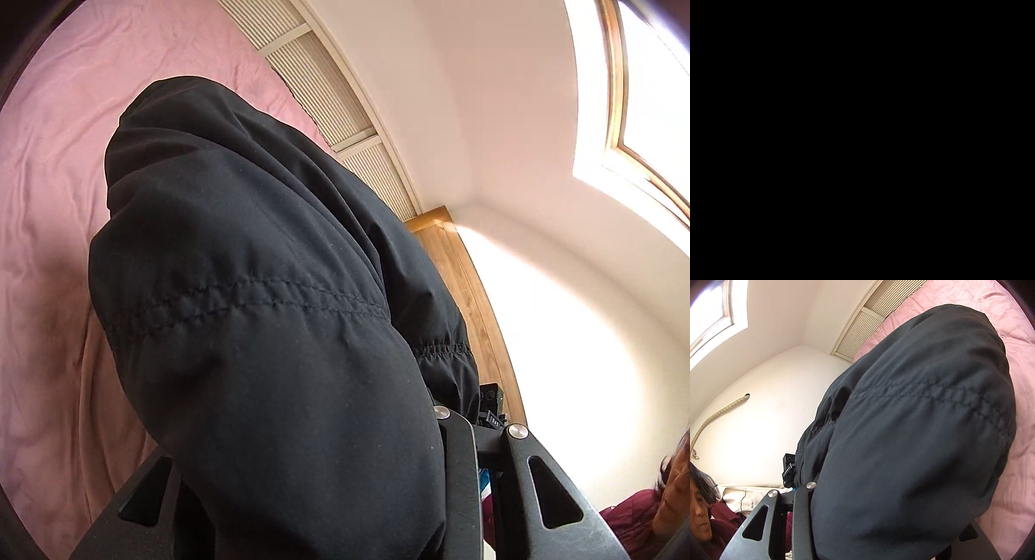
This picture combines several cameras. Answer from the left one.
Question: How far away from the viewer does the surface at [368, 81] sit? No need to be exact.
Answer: 946 mm

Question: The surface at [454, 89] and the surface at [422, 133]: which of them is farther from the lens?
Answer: The surface at [422, 133]

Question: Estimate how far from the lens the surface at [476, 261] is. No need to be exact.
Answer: 1481 mm

